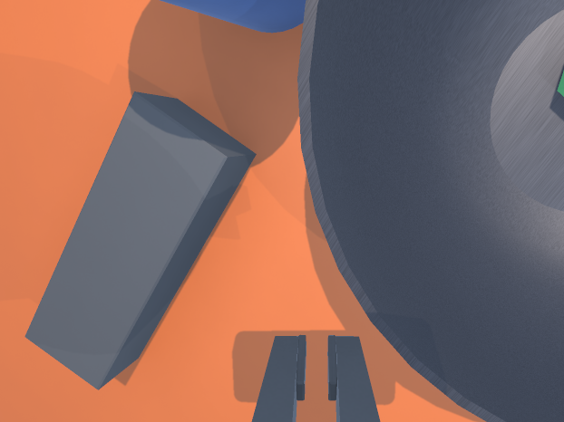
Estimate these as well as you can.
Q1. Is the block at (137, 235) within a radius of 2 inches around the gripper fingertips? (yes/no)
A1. No.

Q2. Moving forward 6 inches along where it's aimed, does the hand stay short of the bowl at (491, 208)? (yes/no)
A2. No.

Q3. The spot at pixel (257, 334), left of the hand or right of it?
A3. Left.

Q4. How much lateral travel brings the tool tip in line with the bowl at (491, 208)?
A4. Right: 2.8 inches.

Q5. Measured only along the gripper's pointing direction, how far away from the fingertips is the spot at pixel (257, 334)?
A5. About 2.7 inches.

